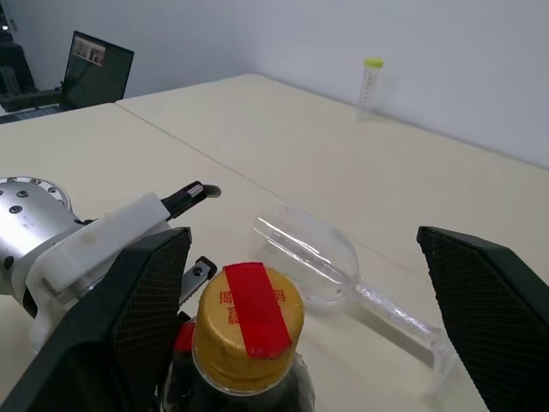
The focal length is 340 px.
How distant is the bottle at [250, 344] from the surface at [412, 138]? Answer in a sentence.

The vector from the surface at [412, 138] to the bottle at [250, 344] has a length of 0.599 metres.

How distant is the surface at [353, 344] from the surface at [111, 223]? Answer in a sentence.

The vector from the surface at [111, 223] to the surface at [353, 344] has a length of 0.209 metres.

How distant is the surface at [377, 319] from the surface at [361, 397]? Answer in a sentence.

The vector from the surface at [361, 397] to the surface at [377, 319] has a length of 0.070 metres.

How distant is the surface at [209, 193] from the surface at [483, 343]? Answer in a sentence.

The vector from the surface at [483, 343] to the surface at [209, 193] has a length of 0.169 metres.

From where this photo was taken, how far away is the bottle at [250, 344]? Answer in a sentence.

The bottle at [250, 344] is at a depth of 0.081 metres.

Distance from camera to the surface at [353, 344]: does it exceed 0.7 metres? Return a boolean.

false

